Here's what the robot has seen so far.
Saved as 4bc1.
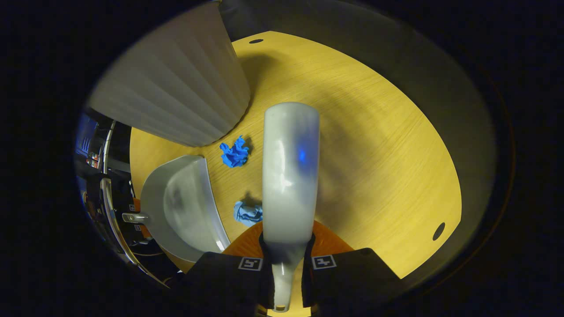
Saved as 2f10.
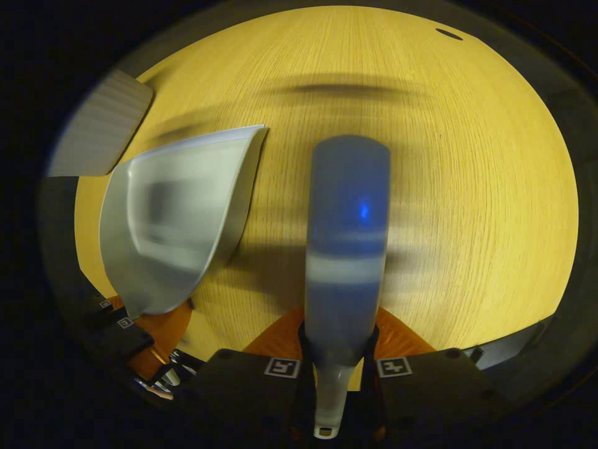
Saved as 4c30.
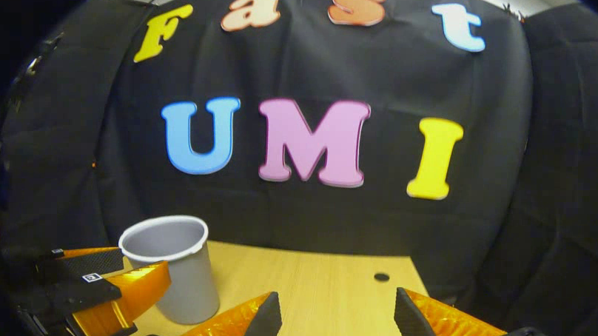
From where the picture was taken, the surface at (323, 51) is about 59 centimeters away.
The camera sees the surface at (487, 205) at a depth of 61 centimeters.
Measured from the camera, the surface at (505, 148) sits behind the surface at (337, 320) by 18 centimeters.
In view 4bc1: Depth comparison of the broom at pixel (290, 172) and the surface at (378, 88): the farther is the surface at (378, 88).
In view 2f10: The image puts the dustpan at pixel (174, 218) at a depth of 16 centimeters.
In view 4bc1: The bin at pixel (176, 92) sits 9 centimeters from the camera.
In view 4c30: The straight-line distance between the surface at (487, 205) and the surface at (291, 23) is 91 centimeters.
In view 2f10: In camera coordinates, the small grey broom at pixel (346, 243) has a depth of 8 centimeters.
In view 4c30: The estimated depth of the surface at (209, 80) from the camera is 65 centimeters.
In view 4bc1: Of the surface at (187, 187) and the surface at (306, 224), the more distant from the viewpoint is the surface at (187, 187).
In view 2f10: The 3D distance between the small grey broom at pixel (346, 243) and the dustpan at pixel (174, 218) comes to 16 centimeters.
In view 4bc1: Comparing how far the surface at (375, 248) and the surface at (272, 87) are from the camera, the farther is the surface at (272, 87).
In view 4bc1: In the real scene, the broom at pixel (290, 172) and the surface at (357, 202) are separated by 14 centimeters, point to point.
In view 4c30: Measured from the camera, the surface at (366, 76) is 59 centimeters away.
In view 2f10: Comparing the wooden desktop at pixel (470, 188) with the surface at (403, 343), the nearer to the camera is the surface at (403, 343).
